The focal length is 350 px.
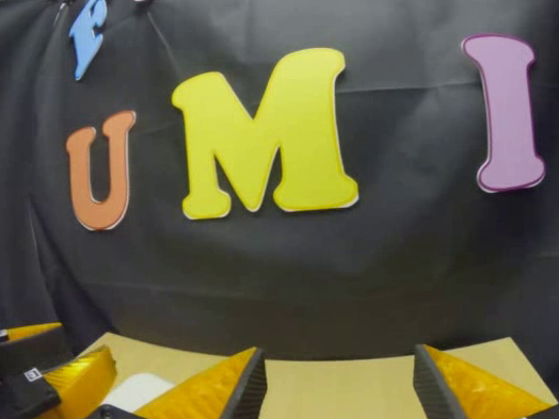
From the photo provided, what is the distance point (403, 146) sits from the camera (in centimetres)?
58.6

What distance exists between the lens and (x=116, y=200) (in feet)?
2.667

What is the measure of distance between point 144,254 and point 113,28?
69.1 cm

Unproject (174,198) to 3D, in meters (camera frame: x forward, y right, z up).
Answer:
(0.752, -0.233, 0.030)

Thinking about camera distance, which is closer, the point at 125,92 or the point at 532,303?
the point at 532,303

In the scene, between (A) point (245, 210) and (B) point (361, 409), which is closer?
(B) point (361, 409)

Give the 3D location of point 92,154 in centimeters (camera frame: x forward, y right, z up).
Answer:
(82.3, -49.9, 17.4)

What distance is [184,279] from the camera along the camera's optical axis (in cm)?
77.1

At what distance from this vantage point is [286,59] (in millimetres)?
621

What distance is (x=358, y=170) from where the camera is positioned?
0.618 m

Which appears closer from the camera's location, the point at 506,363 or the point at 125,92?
the point at 506,363

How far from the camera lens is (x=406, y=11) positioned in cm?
54.1

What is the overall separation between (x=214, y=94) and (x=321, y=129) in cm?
24.1

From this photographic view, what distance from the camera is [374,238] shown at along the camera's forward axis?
2.034 ft

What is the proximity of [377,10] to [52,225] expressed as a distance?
1064mm

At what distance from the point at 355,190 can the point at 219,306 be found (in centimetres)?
41.8

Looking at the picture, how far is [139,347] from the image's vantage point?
33.87 inches

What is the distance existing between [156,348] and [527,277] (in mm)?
932

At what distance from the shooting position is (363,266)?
637 mm

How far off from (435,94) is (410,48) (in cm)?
11.2

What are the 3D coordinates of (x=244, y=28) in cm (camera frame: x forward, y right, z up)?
(63.9, -8.6, 42.8)
